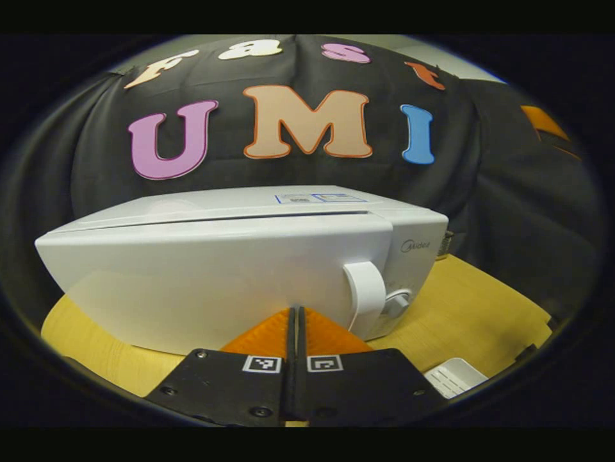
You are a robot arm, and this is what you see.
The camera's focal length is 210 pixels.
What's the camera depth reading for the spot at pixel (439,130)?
About 53.8 cm
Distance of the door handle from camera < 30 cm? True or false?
True
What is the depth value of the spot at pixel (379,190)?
About 61.8 cm
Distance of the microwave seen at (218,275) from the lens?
About 12.3 cm
